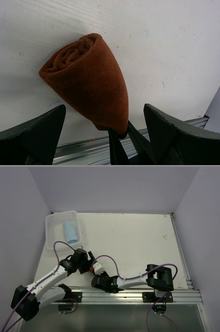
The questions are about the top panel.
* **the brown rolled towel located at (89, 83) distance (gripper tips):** 31 millimeters.
